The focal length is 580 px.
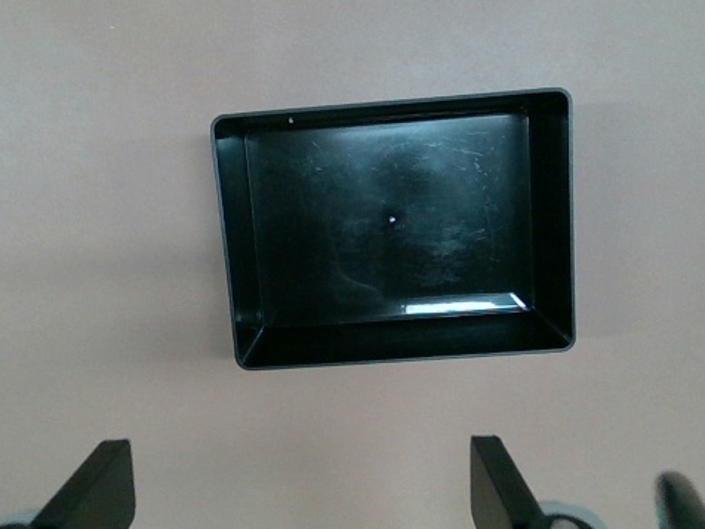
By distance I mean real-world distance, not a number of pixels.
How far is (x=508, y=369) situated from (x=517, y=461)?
114mm

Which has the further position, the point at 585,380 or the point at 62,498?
the point at 585,380

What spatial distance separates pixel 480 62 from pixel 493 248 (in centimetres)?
19.8

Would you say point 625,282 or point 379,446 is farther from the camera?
point 379,446

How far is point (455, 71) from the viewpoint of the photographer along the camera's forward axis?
59.8cm

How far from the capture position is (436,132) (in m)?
0.607

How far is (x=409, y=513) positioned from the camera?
2.293ft

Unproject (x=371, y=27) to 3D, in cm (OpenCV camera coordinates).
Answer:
(1.9, -24.9, 59.0)

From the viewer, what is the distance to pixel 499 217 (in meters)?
0.624

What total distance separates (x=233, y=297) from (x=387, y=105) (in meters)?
0.231

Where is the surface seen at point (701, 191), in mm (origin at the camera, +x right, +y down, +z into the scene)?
(375, -78, 617)

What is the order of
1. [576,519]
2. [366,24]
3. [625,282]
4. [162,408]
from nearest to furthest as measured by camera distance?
1. [576,519]
2. [366,24]
3. [625,282]
4. [162,408]

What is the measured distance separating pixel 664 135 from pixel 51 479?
812mm

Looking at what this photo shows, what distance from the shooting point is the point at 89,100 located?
0.609 m

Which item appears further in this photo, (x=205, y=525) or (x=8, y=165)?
(x=205, y=525)

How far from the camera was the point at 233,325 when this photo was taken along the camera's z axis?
1.798 ft

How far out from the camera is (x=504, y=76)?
23.53 inches

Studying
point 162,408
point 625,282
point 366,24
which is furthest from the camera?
point 162,408

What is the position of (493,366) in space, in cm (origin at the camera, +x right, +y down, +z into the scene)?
(16.1, 11.6, 66.1)

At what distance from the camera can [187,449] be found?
689 mm

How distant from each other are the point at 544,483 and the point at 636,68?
0.477 meters

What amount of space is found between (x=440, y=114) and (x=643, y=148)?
223 millimetres

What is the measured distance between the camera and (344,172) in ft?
2.029
